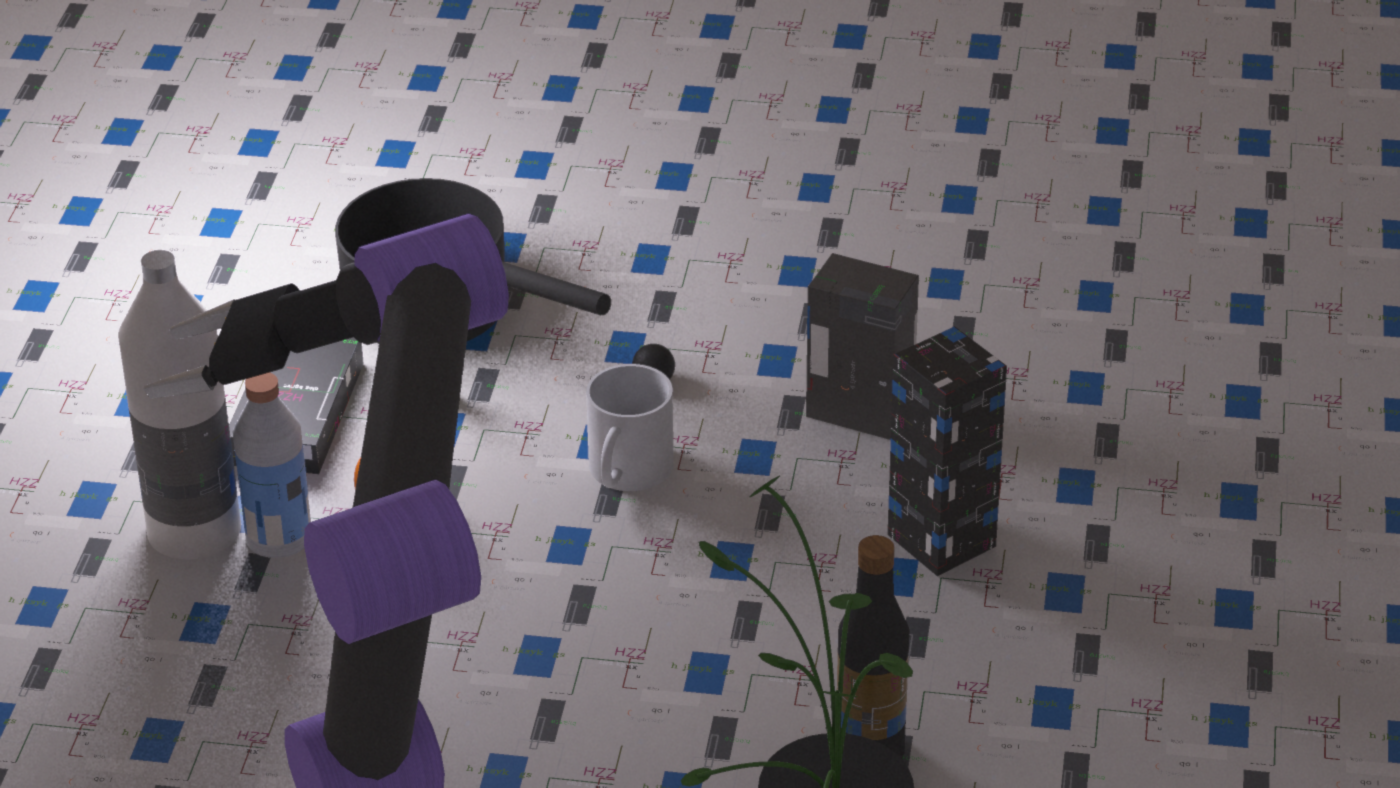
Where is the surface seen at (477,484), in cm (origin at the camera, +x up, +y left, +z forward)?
(-8.6, 21.2, 315.6)

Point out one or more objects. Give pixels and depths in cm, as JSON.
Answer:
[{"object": "mug", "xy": [630, 427], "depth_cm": 309.8}, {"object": "box", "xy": [946, 450], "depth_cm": 295.5}]

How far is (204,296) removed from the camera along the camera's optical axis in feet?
11.15

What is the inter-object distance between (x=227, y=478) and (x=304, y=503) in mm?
74

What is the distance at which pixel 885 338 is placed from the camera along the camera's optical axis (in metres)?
3.13

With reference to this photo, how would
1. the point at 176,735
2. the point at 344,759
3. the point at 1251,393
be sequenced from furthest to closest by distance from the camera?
1. the point at 1251,393
2. the point at 176,735
3. the point at 344,759

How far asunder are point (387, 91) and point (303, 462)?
772 mm

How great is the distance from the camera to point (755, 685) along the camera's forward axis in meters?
2.93

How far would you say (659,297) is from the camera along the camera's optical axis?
3.39 meters

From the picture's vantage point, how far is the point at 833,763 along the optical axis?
265.2 centimetres

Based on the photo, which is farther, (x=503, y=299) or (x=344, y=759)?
(x=503, y=299)

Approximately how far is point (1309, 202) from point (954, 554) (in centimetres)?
71.7

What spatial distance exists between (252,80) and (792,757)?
4.396 ft

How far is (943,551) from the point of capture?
3.03 metres

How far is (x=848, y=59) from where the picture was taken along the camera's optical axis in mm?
3743

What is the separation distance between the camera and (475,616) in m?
3.01

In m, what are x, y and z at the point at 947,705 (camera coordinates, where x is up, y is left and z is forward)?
(-0.274, -0.217, 2.910)

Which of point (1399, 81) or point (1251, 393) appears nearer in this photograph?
point (1251, 393)
